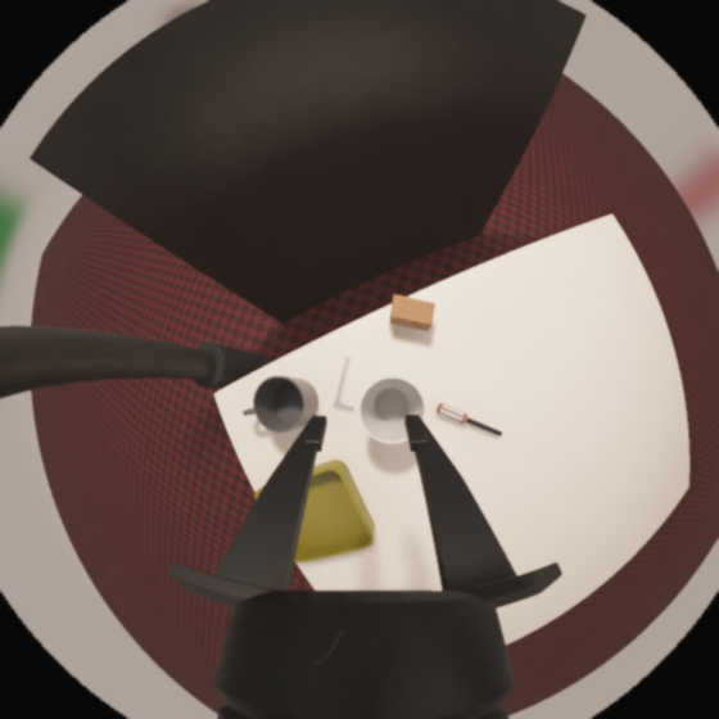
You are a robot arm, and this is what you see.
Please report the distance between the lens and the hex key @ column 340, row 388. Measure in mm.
430 mm or so.
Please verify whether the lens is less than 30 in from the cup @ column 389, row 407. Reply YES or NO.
YES
